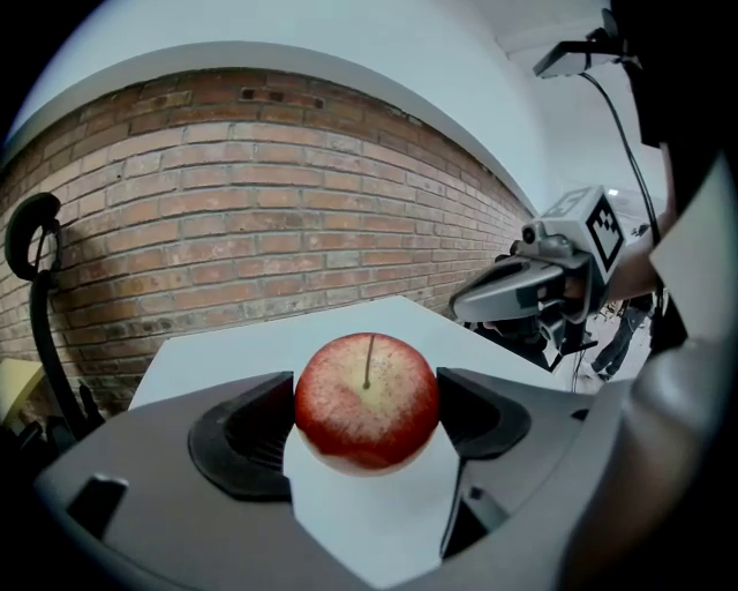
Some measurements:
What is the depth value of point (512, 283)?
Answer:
11.5 cm
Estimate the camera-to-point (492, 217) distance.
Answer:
98.1 cm
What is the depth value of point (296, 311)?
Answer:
48.8 cm
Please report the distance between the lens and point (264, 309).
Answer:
43.5 cm
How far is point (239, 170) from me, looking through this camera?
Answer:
29.9 cm
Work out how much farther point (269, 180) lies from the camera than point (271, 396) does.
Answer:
28.8 cm
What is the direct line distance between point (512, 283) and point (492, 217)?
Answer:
124.5 cm
